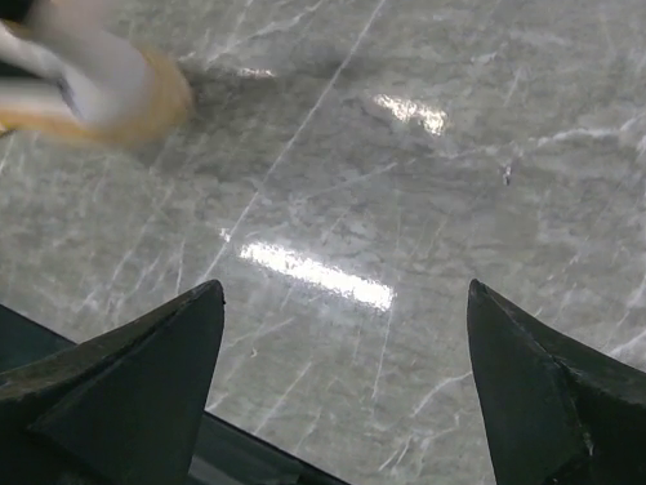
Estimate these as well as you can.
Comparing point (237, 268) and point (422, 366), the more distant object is point (237, 268).
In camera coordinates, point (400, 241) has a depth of 39.1 centimeters.
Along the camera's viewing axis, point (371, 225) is 39.9 centimeters out.
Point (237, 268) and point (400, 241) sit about 15.1 centimeters from each other.
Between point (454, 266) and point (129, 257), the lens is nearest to point (454, 266).
